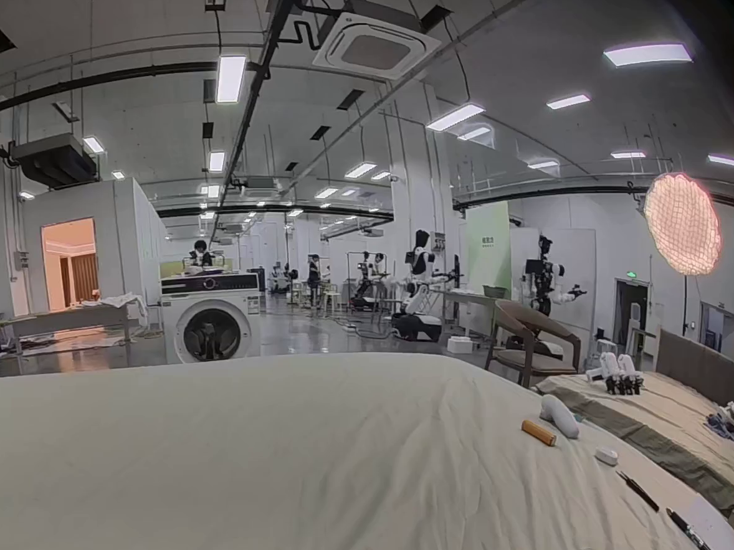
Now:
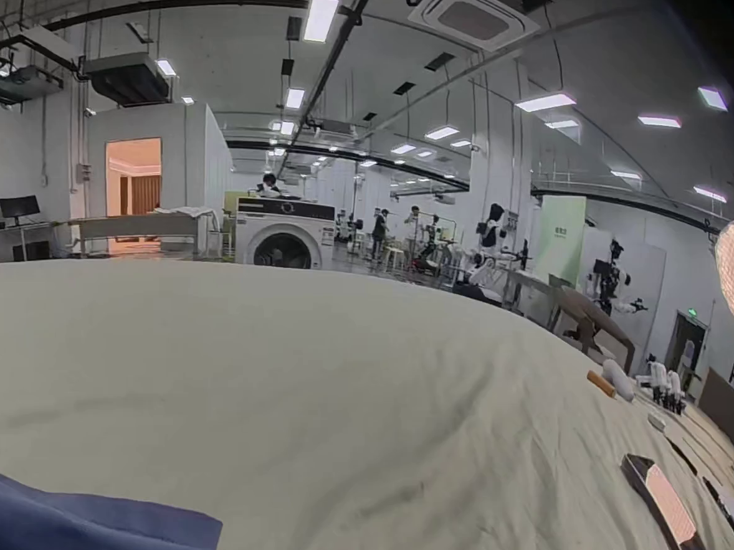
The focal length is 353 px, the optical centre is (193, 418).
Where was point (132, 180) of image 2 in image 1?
[71, 260]
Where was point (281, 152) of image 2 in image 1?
[212, 215]
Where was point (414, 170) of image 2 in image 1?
[340, 211]
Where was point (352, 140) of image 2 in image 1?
[277, 192]
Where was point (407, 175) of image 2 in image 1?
[334, 217]
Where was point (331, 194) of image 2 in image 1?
[265, 248]
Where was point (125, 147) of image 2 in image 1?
[60, 229]
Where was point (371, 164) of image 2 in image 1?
[298, 212]
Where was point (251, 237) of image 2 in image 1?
[178, 318]
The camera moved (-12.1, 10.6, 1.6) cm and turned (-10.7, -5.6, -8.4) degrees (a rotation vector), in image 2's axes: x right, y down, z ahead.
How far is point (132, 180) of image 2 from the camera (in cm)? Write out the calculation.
In image 1: (71, 260)
Lens distortion: too large to triangulate
Depth ~ 603.6 cm
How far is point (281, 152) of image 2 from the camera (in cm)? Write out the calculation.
In image 1: (212, 215)
Lens distortion: too large to triangulate
Depth ~ 623.0 cm
